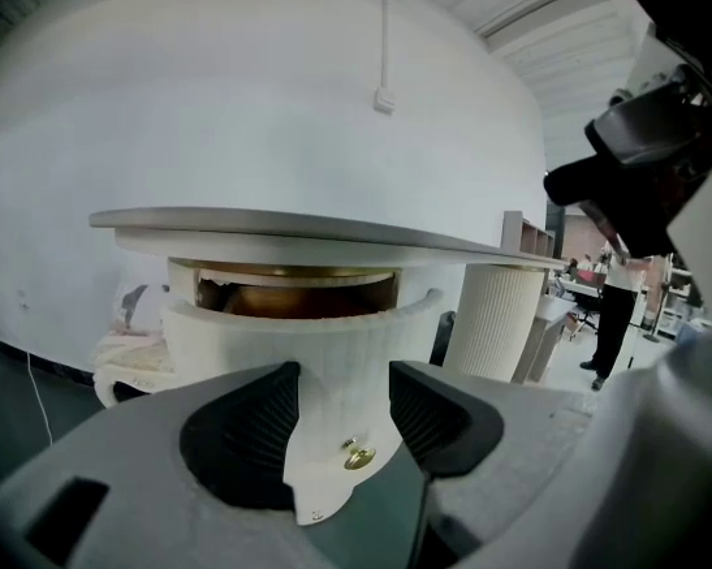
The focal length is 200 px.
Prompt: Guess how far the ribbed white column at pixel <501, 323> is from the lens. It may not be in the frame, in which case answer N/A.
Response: about 57.5 cm

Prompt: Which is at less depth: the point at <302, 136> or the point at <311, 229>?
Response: the point at <311, 229>

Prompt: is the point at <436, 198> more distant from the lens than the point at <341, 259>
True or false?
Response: true

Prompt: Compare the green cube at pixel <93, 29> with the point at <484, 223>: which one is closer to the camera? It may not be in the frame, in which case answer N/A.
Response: N/A

